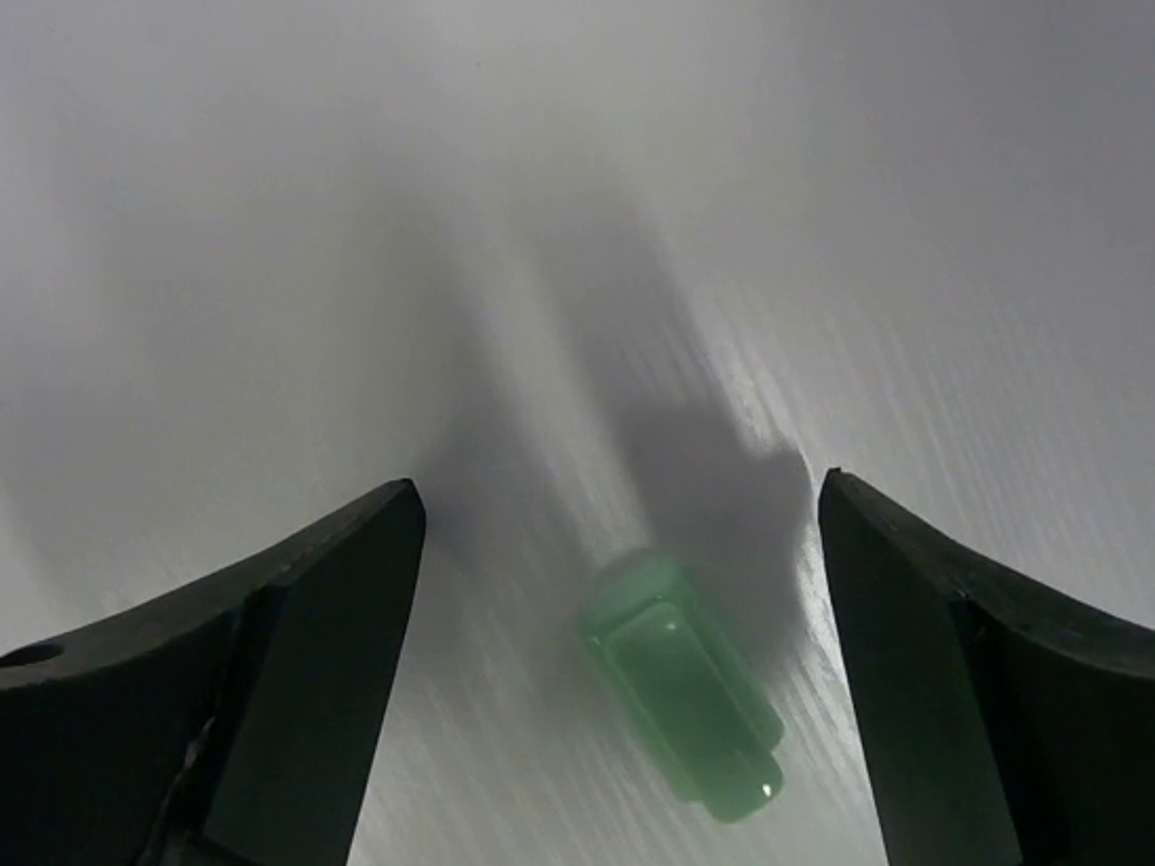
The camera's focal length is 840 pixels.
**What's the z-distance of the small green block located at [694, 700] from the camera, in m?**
About 0.141 metres

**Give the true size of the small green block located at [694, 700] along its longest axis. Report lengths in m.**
About 0.047 metres

